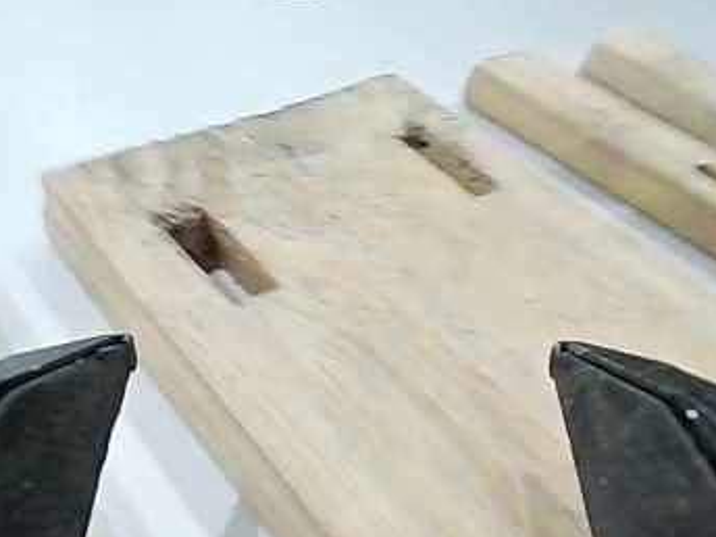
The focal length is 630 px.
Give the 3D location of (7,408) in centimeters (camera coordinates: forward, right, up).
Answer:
(6.6, -3.7, -1.5)

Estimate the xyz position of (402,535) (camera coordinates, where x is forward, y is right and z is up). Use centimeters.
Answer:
(11.8, 0.9, -5.2)

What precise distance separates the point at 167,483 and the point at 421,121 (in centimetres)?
14.8

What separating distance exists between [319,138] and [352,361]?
0.302 ft

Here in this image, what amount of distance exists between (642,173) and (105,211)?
0.188 m

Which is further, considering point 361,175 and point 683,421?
point 361,175

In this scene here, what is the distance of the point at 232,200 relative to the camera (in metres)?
0.184

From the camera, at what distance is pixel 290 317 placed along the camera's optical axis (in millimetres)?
155

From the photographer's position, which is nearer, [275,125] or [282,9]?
[275,125]

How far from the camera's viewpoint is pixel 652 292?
7.08 inches

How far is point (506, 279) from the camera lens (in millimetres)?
176

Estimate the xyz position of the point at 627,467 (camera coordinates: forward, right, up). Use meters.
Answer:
(0.074, 0.032, -0.024)

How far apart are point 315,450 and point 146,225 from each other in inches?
3.18

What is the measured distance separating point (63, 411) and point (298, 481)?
5.8 cm

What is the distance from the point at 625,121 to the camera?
0.855ft

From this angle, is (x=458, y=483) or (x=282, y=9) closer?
(x=458, y=483)

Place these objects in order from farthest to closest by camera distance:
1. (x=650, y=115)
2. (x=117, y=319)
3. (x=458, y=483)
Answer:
(x=650, y=115) → (x=117, y=319) → (x=458, y=483)

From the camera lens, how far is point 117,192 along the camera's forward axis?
17.9 cm

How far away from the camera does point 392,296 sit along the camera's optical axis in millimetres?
165

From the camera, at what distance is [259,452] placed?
12.7 cm

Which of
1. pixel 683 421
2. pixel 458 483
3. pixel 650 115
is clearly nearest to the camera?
pixel 683 421

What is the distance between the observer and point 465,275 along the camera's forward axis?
0.574 feet
